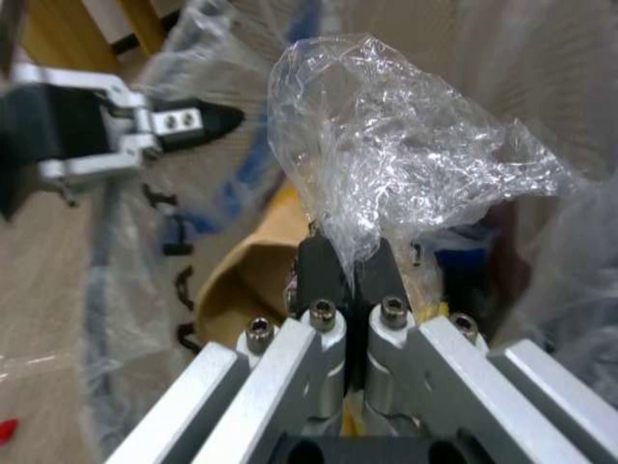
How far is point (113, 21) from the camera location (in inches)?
65.82

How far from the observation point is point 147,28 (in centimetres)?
155.0

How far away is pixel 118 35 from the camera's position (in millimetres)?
1707

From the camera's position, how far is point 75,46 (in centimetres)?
149.2

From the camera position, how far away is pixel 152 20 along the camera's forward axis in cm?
159.0
